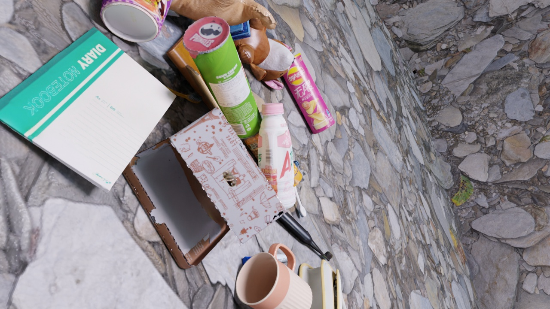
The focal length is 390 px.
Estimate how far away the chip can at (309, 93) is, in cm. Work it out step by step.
Edge pixels: (294, 56), (330, 126)
Physical span across the view ≈ 21.3 cm
Span in pixels = sqrt((330 - 294)^2 + (126 - 56)^2) = 79 px
Depth = focal length * physical span / span in pixels = 390 * 21.3 / 79 = 105.2 cm
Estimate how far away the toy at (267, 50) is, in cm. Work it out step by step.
Edge pixels: (234, 41), (283, 86)
Physical span across the view ≈ 15.1 cm
Span in pixels = sqrt((283 - 234)^2 + (86 - 41)^2) = 67 px
Depth = focal length * physical span / span in pixels = 390 * 15.1 / 67 = 87.9 cm
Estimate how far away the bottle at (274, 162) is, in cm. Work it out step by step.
Edge pixels: (277, 103), (286, 209)
Physical span across the view ≈ 20.1 cm
Span in pixels = sqrt((286 - 277)^2 + (209 - 103)^2) = 106 px
Depth = focal length * physical span / span in pixels = 390 * 20.1 / 106 = 74.0 cm
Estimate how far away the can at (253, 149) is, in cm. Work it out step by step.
Edge pixels: (246, 138), (301, 180)
Physical span across the view ≈ 14.1 cm
Span in pixels = sqrt((301 - 246)^2 + (180 - 138)^2) = 69 px
Depth = focal length * physical span / span in pixels = 390 * 14.1 / 69 = 79.7 cm
